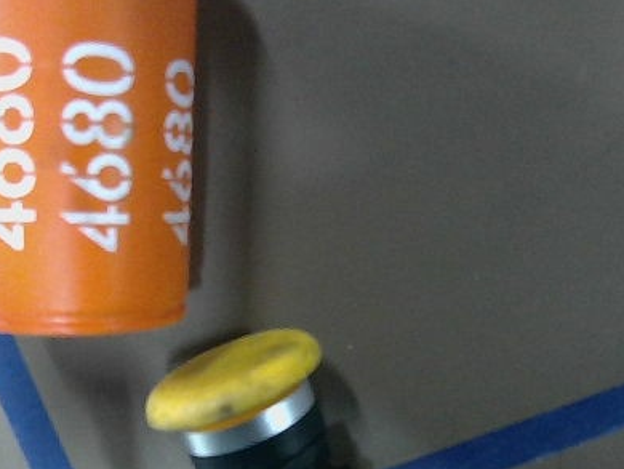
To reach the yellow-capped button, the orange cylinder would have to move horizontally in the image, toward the right.
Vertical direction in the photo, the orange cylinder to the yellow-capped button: down.
